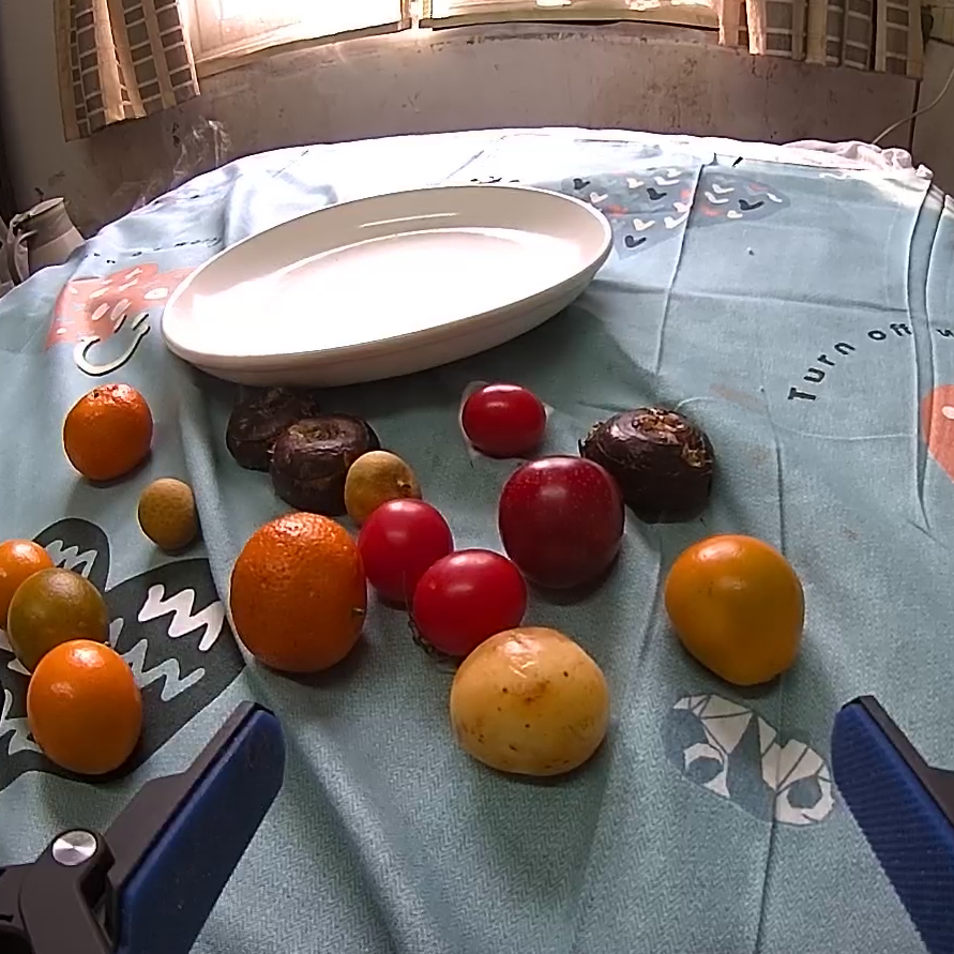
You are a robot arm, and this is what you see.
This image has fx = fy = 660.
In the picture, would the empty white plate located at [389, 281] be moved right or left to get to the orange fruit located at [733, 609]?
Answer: right
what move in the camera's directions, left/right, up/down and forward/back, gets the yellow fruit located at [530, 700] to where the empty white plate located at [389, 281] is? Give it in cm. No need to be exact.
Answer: left: 10 centimetres, up: 18 centimetres, forward: 23 centimetres
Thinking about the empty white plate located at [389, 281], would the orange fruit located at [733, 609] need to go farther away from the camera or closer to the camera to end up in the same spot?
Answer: farther
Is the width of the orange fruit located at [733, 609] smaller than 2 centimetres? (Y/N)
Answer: N
